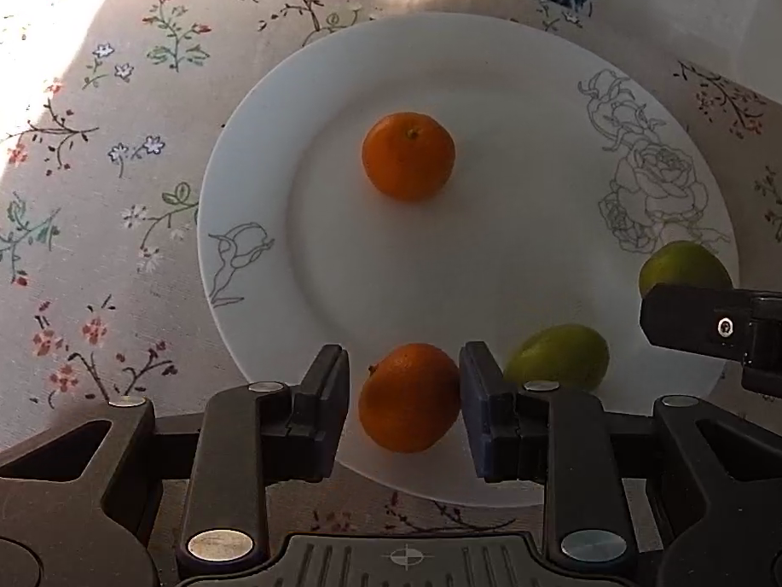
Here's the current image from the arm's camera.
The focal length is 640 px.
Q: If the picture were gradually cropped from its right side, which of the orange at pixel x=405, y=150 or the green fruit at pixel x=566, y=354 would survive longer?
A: The orange.
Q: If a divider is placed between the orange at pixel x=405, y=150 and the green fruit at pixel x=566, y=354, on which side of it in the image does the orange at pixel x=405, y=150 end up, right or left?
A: Left.
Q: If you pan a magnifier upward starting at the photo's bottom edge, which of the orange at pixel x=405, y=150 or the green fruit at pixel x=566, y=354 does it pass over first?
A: The green fruit.
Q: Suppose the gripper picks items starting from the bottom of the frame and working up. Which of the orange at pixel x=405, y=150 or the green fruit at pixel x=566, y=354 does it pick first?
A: The green fruit.
